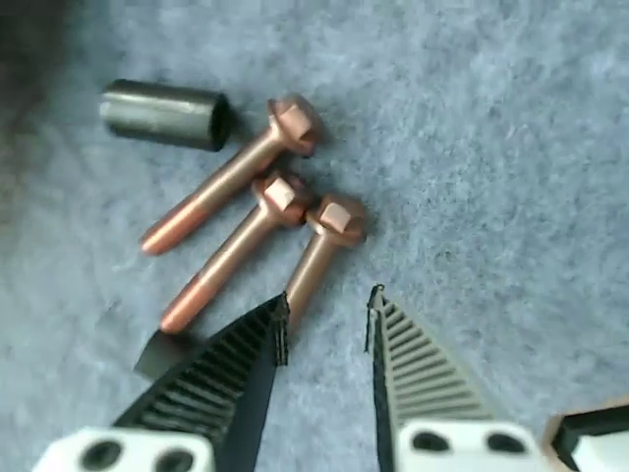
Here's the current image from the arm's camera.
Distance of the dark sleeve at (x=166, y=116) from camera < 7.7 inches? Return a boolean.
True
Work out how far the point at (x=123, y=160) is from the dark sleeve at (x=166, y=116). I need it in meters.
Looks like 0.034 meters.
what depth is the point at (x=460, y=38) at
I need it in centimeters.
13.0 centimeters from the camera.
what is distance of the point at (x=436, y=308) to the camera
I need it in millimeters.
Depth: 151 millimeters.
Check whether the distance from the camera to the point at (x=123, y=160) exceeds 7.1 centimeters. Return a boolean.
True
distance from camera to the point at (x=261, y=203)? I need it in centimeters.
Close to 14.0 centimeters.
